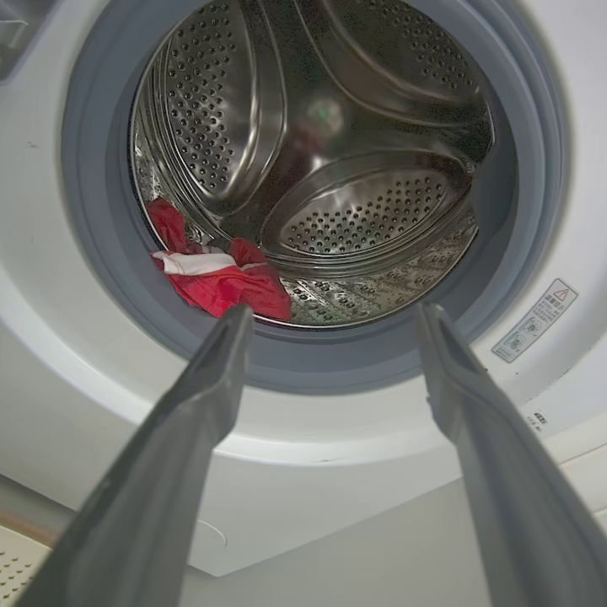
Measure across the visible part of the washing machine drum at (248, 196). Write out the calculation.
Real size ≈ 33.6 cm
Edge pixels: (68, 196), (561, 196)
Apparent size = 561 − 68 = 493 px
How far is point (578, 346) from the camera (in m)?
0.34
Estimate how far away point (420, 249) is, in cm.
70.0
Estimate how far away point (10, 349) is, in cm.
33.6
